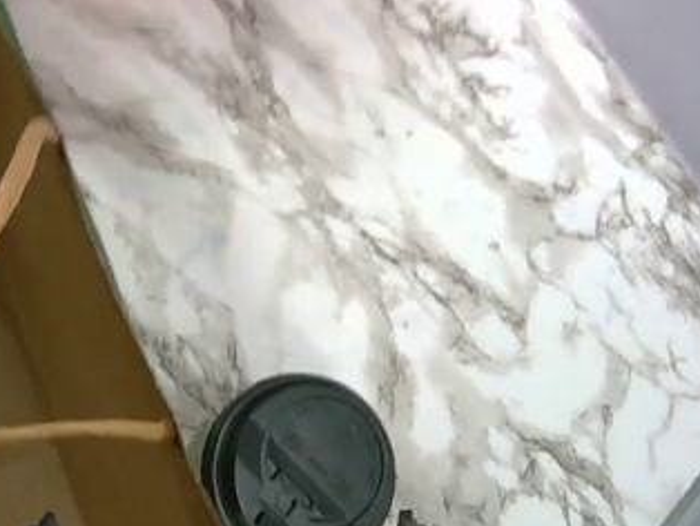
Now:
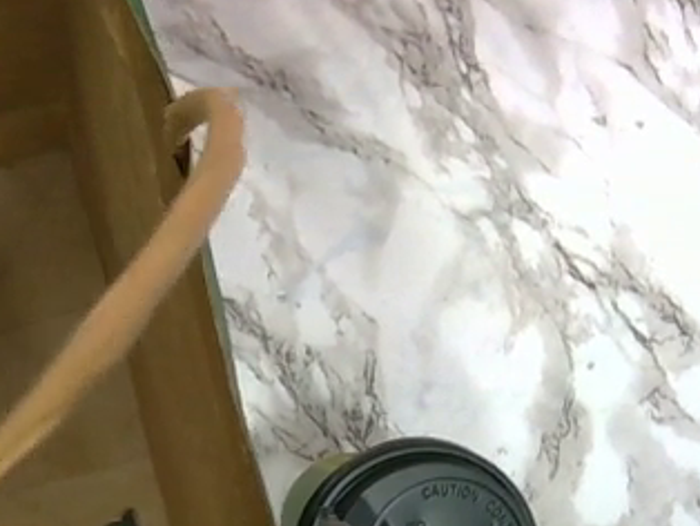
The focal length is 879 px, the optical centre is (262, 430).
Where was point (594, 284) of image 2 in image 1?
[396, 260]
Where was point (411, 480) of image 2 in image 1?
[285, 402]
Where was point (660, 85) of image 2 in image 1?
[420, 103]
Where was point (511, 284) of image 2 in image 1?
[333, 267]
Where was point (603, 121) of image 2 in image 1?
[381, 133]
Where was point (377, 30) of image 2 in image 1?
[194, 76]
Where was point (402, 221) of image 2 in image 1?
[239, 226]
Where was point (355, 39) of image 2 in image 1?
[178, 85]
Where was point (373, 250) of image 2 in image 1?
[220, 251]
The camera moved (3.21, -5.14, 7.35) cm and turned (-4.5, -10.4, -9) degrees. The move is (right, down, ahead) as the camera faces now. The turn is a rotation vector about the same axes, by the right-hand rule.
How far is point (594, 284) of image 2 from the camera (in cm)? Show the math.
Same point in image 1: (396, 260)
Lens distortion: small
Without the rotation = (396, 260) rotated by (4.5, 10.4, 9) degrees = (602, 215)
Parallax in y = 215 - 284 = -69 px
Pixels from centre = 215 - 430 = -215 px
Depth = (focal length * move down - pixels from centre * move ahead) / parallax = (879 * (-5.14) - (-215) * 7.35) / (-69) = (-4518.06 - (-1580.25)) / (-69) = -2937.81 / (-69) = 42.6 cm
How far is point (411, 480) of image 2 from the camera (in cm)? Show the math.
Same point in image 1: (285, 402)
Lens distortion: small
Without the rotation = (285, 402) rotated by (4.5, 10.4, 9) degrees = (457, 348)
Parallax in y = 348 - 480 = -132 px
Pixels from centre = 348 - 430 = -82 px
Depth = (focal length * move down - pixels from centre * move ahead) / parallax = (879 * (-5.14) - (-82) * 7.35) / (-132) = (-4518.06 - (-602.7)) / (-132) = -3915.36 / (-132) = 29.7 cm
